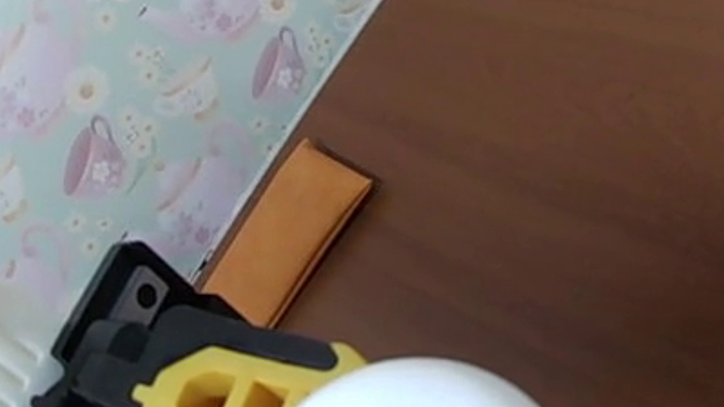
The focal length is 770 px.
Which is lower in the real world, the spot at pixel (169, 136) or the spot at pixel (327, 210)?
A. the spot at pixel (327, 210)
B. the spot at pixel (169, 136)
A. the spot at pixel (327, 210)
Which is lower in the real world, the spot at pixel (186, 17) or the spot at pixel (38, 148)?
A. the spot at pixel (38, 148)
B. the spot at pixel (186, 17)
B. the spot at pixel (186, 17)
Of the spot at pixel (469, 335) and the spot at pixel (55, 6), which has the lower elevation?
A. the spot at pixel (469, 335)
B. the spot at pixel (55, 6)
A. the spot at pixel (469, 335)
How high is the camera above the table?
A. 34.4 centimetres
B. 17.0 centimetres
A. 34.4 centimetres
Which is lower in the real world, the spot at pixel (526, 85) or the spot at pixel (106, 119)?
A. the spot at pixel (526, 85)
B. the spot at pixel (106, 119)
A. the spot at pixel (526, 85)
